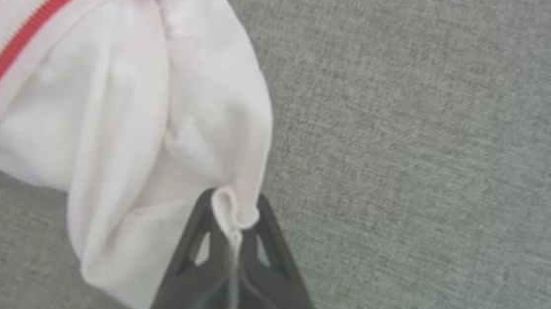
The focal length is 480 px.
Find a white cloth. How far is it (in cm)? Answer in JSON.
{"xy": [137, 123], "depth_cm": 11.2}
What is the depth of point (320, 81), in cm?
13.5
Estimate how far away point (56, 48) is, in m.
0.112
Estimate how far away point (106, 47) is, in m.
0.113
